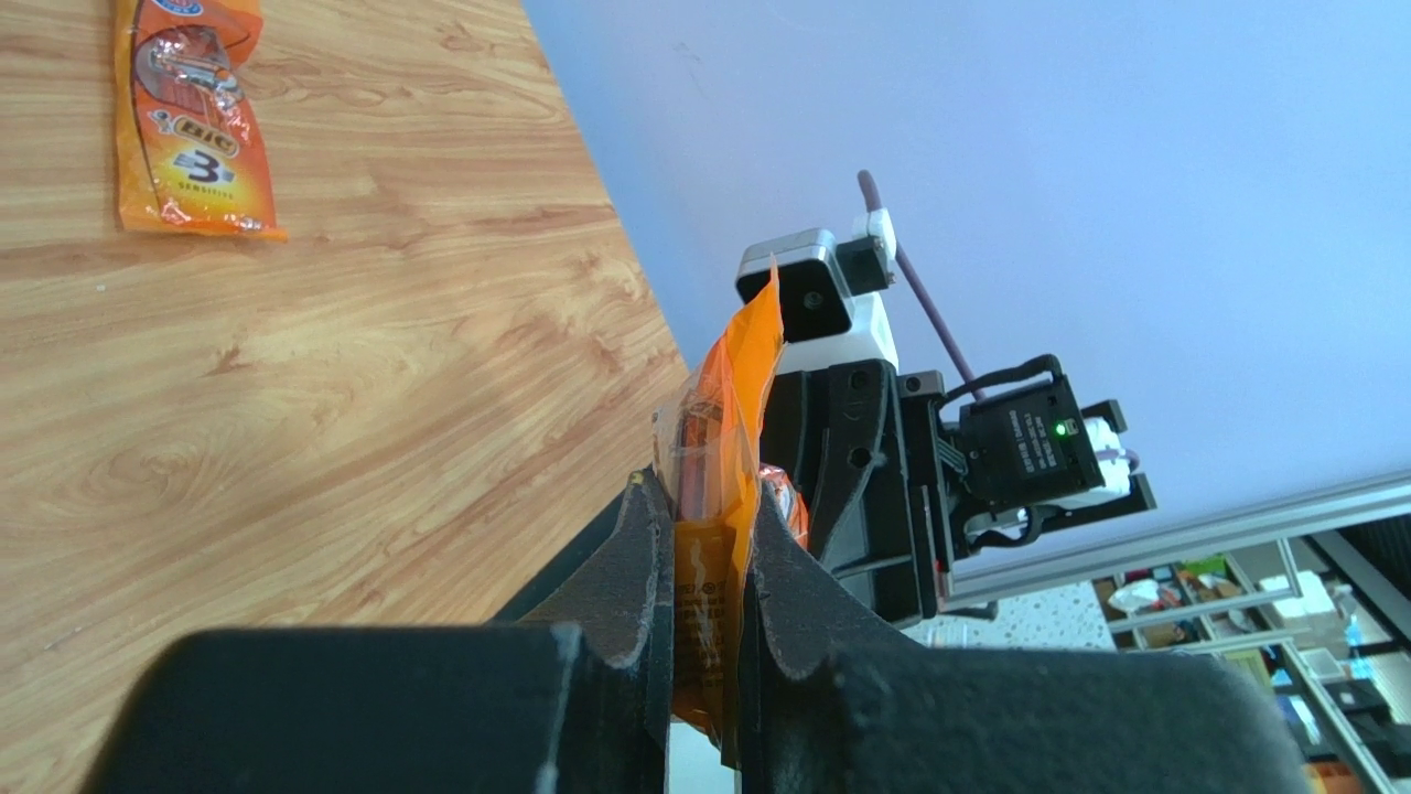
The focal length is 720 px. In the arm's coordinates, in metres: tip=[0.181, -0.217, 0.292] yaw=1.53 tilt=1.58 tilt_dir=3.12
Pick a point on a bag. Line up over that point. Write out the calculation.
Bag: pixel (724, 414)
Spot straight below the gripper: (66, 718)
Offset right in the image: about -0.020 m (as if seen from straight overhead; perspective puts the point's pixel right of the landing spot)
Offset up in the image: about 0.000 m
Image right, in the arm's axes = (cos(yaw), sin(yaw)) = (cos(1.53), sin(1.53)) = (0.041, 0.999)
Image up, in the arm's axes = (-sin(yaw), cos(yaw)) = (-0.999, 0.041)
Move = offset right * image right + offset up * image up = -0.020 * (0.041, 0.999) + 0.000 * (-0.999, 0.041) = (-0.001, -0.020) m
New position = tip + move = (0.181, -0.217) + (-0.001, -0.020) = (0.180, -0.237) m
Distance to move = sqrt((-0.001)^2 + (-0.020)^2) = 0.02002 m
Lined up to begin with (within 0.02 m)? 0.02002 >= 0.02, so no
